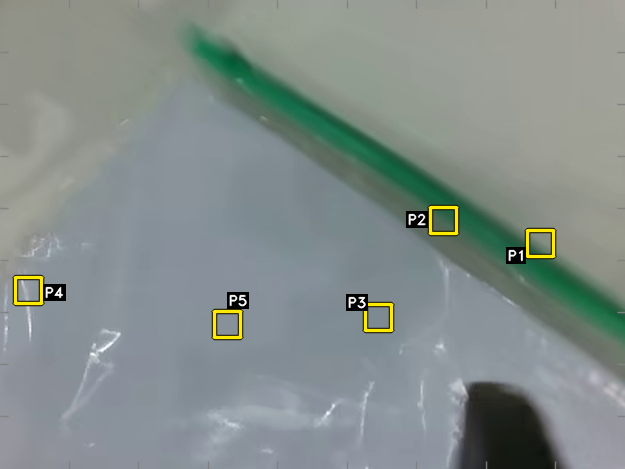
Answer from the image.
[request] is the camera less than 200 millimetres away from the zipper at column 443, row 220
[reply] No.
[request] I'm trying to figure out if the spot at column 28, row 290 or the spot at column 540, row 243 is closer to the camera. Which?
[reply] spot at column 540, row 243
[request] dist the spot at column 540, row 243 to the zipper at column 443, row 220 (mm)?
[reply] 32
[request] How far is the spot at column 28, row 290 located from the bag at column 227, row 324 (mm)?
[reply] 86
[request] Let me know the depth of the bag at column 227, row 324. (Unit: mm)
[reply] 325
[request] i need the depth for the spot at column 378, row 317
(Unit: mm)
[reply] 310
